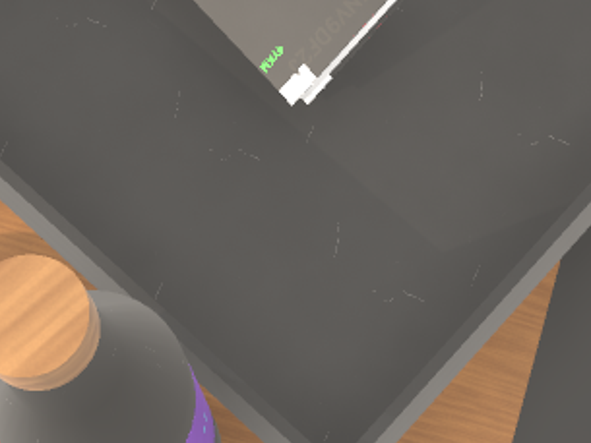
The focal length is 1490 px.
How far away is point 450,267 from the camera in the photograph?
0.592 meters

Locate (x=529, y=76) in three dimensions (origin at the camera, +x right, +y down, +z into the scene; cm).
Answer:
(9.7, -6.0, 61.5)

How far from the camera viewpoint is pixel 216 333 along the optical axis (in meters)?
0.586

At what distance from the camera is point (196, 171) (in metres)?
0.606

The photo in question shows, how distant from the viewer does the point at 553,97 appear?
612mm

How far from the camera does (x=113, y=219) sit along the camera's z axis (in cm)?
60.1

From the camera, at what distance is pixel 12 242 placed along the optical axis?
60.3 cm

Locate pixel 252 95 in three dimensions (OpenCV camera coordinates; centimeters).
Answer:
(-1.8, -5.2, 61.5)

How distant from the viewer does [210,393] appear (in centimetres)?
58.2

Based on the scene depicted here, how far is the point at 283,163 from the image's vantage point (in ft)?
1.989

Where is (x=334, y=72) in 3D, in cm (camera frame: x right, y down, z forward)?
(1.6, -6.0, 60.1)

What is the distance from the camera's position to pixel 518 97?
24.10 inches
